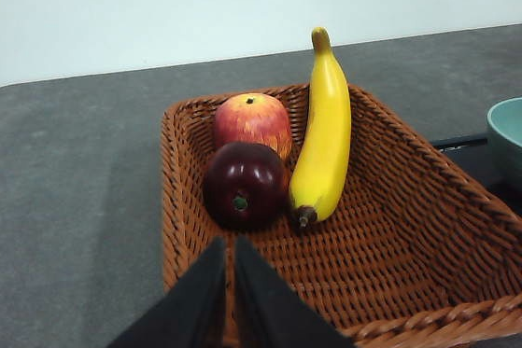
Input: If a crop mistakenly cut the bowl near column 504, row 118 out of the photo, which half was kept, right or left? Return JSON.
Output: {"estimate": "left"}
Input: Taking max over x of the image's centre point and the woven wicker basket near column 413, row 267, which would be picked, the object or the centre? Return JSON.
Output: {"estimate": "the object"}
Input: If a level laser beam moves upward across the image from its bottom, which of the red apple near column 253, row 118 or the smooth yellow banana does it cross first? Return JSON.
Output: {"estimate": "the smooth yellow banana"}
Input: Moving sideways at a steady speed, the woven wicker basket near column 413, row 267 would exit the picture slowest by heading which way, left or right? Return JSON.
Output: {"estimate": "left"}
